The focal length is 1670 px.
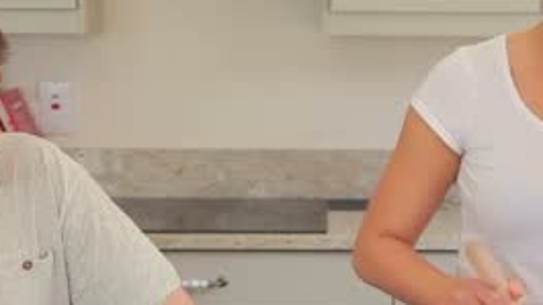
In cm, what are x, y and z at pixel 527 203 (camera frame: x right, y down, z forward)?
(32, 6, 210)

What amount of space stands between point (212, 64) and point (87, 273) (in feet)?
6.67

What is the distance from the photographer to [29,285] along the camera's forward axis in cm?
214

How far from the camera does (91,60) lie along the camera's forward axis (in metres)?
4.16

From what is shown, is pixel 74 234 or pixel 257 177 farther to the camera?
pixel 257 177

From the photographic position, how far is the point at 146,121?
4180 millimetres

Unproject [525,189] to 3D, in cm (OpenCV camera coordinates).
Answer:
(32, 5, 210)

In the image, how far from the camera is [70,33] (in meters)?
3.89

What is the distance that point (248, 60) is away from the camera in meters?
4.16

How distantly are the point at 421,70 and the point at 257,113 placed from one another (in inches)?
16.6

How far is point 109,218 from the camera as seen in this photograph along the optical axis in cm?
218

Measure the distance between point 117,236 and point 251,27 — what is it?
2.03m

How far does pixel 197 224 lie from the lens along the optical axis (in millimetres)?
3787

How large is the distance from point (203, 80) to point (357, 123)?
1.30 ft

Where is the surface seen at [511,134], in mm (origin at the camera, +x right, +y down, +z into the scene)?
(305, -24, 2113)

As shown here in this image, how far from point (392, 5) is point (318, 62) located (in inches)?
15.8

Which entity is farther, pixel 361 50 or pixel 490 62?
pixel 361 50

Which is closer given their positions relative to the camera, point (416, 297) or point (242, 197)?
point (416, 297)

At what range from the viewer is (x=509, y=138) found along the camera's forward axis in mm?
2111

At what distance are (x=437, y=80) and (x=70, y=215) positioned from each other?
1.65 feet

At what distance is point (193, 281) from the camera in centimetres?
361
